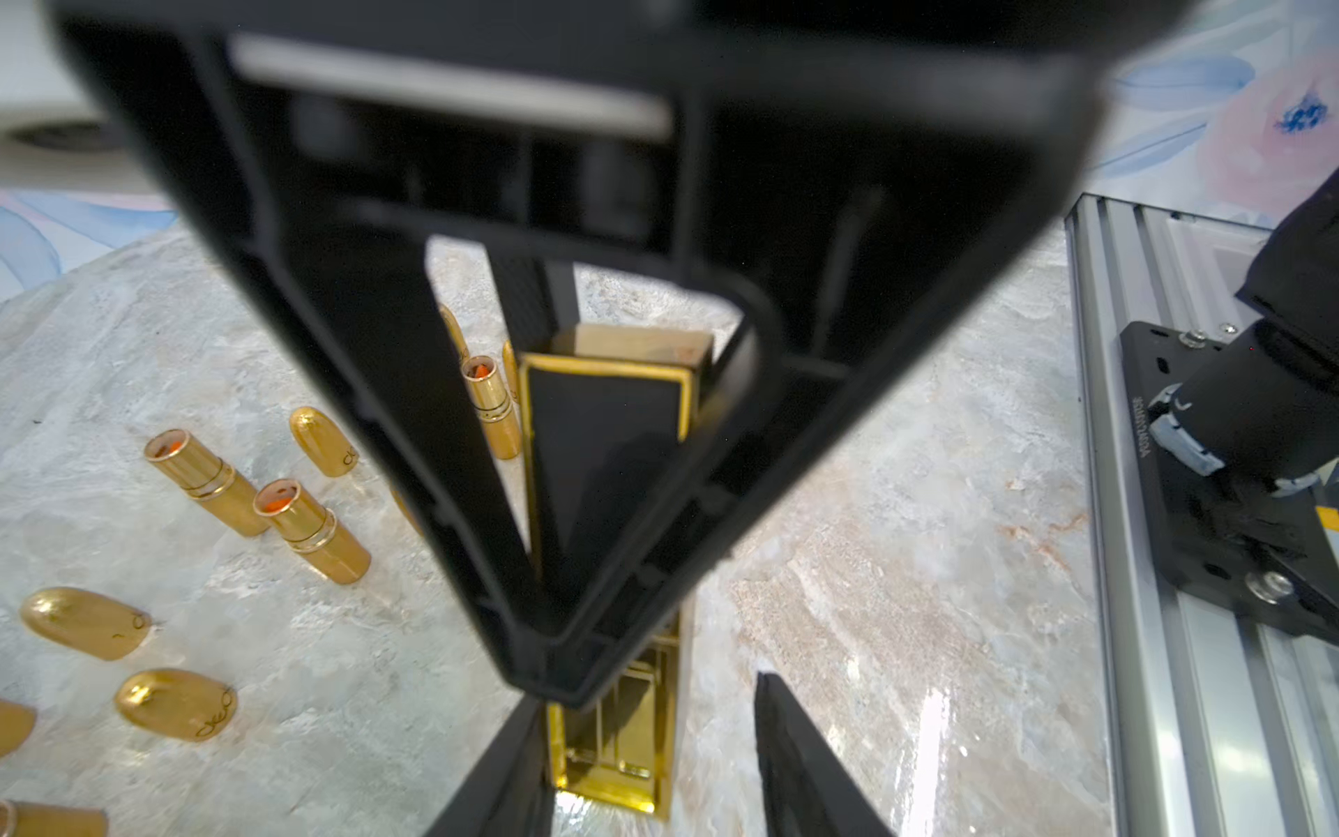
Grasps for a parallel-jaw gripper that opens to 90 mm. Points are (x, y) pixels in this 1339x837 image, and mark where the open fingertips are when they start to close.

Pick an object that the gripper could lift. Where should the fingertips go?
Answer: [[275, 579], [361, 502]]

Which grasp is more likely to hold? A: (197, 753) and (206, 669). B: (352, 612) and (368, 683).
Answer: A

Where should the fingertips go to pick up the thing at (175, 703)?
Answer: [[157, 773], [239, 652]]

